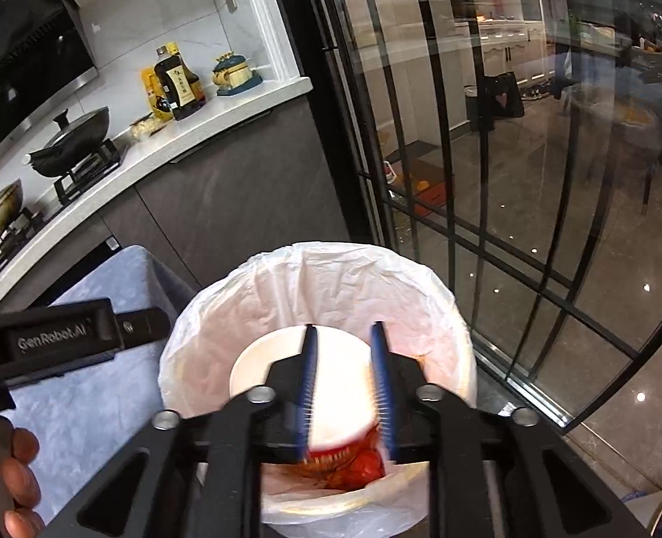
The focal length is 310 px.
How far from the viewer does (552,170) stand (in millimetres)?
372

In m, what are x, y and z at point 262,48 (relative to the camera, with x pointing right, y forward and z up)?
(-0.218, 0.776, 0.670)

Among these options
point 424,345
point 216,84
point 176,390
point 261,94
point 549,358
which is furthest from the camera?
point 216,84

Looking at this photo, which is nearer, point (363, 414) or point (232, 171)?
point (363, 414)

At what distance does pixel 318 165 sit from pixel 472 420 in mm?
909

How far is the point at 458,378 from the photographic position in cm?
19.2

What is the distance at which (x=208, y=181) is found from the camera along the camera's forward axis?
751 mm

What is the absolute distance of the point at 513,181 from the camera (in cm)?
45.6

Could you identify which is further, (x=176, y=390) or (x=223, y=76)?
(x=223, y=76)

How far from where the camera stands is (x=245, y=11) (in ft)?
2.386

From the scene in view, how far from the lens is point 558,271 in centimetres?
46.8

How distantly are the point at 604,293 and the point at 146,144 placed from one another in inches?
45.50

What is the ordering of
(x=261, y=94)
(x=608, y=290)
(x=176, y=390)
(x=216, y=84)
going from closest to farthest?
1. (x=176, y=390)
2. (x=608, y=290)
3. (x=261, y=94)
4. (x=216, y=84)

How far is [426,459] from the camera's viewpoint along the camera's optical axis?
0.212ft

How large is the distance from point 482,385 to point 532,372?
0.686 feet

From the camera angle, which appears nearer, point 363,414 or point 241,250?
point 363,414

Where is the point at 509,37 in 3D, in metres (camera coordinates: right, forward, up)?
(0.241, 0.291, 0.315)

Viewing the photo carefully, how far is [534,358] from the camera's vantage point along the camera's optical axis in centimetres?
65.3

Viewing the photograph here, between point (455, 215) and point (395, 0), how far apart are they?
1.536 feet

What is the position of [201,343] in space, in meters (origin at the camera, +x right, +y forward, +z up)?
(-0.122, 0.275, -0.071)

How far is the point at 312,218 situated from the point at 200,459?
0.952m

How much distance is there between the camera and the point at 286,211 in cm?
92.6

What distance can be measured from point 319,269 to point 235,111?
1.871 feet
